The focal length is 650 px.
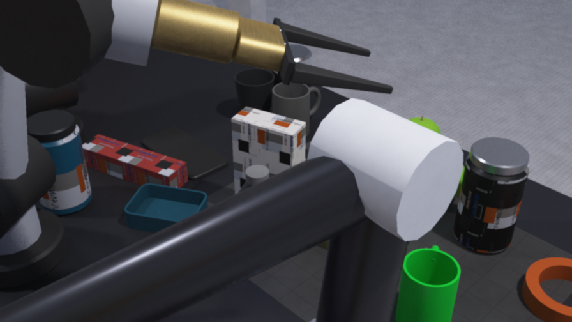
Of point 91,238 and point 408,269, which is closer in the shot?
point 408,269

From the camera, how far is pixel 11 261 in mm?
836

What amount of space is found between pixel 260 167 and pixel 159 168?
24.0 centimetres

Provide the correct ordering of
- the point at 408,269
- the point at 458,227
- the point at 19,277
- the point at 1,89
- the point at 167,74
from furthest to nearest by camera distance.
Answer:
the point at 167,74 → the point at 458,227 → the point at 19,277 → the point at 408,269 → the point at 1,89

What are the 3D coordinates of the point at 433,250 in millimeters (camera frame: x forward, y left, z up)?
(775, -175, -106)

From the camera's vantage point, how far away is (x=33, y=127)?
0.907 m

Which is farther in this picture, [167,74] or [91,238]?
[167,74]

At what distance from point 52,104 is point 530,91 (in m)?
2.181

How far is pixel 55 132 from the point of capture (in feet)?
2.945

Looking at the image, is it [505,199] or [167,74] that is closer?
[505,199]

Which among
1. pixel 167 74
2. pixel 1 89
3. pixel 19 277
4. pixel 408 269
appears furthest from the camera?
pixel 167 74

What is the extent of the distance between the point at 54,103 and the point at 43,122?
14.8cm

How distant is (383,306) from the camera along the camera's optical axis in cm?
45.2

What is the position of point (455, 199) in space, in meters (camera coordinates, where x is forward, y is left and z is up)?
(1.009, -0.262, -0.060)

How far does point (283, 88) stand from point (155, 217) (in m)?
0.364

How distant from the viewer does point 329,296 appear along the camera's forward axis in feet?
1.504

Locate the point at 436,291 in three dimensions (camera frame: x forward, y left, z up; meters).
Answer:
(0.727, -0.167, -0.145)

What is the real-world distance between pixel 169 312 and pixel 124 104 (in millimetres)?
903

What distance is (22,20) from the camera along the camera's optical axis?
492mm

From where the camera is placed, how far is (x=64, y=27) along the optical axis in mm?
485

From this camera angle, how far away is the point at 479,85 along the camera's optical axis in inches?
108.76

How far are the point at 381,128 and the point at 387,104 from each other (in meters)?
2.257

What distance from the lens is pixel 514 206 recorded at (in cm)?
86.0
